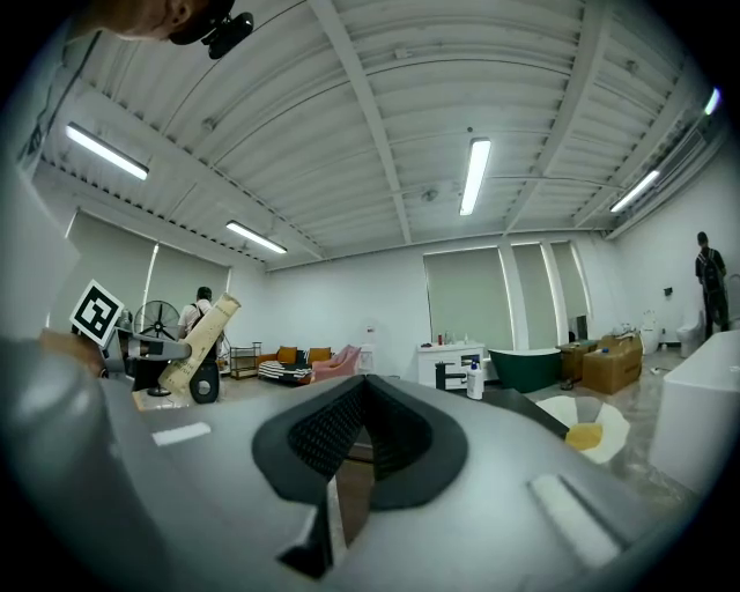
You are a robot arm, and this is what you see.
Q1. Looking at this photo, is the surface at 206,331 farther from the camera than the surface at 219,220?
Options: No | Yes
A1. No

Q2. Along the viewing direction, how far away is the surface at 354,316?
Options: 691 centimetres | 336 centimetres
A2. 336 centimetres

Q3. Please report the distance between the lens and the surface at 490,317.
Options: 563 centimetres | 268 centimetres
A3. 268 centimetres

Q4. What distance is the surface at 471,345 from the camera at?
Options: 108 centimetres | 225 centimetres | 984 centimetres | 471 centimetres
A4. 225 centimetres

Q5. How far does the surface at 430,300 lie from the point of view of this shot?
Options: 92 centimetres | 168 centimetres | 555 centimetres | 305 centimetres
A5. 305 centimetres

Q6. So how far away from us is the surface at 236,391 in this picture?
Options: 134 centimetres | 48 centimetres | 224 centimetres | 80 centimetres
A6. 224 centimetres

Q7. Between the surface at 430,300 and the surface at 471,345, how far is it?
Options: 67 centimetres | 107 centimetres
A7. 107 centimetres

